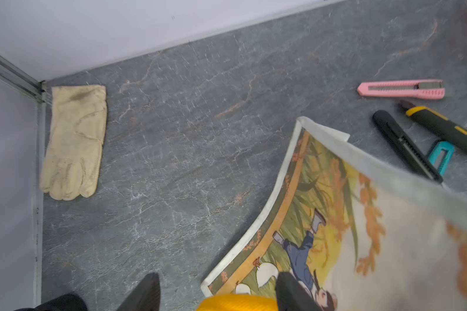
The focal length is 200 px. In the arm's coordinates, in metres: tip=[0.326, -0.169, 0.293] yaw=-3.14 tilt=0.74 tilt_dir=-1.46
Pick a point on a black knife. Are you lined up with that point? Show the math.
Black knife: at (407, 147)
Going straight down, the gripper lands at: (227, 244)
Error right in the image ≈ 0.318 m
Error up in the image ≈ 0.154 m
Image right, in the arm's axes = (cos(yaw), sin(yaw)) = (cos(-3.14), sin(-3.14)) = (-1.000, -0.002)
Image up, in the arm's axes = (-sin(yaw), cos(yaw)) = (0.002, -1.000)
Move = error right × image right + error up × image up = 0.318 × (-1.000, -0.002) + 0.154 × (0.002, -1.000) = (-0.318, -0.155) m
Target = tip + move = (0.326, -0.169) + (-0.318, -0.155) = (0.008, -0.324) m
Distance to move = √((-0.318)² + (-0.155)²) = 0.354 m
Lined up (within 0.02 m)? 0.354 ≥ 0.02, so no
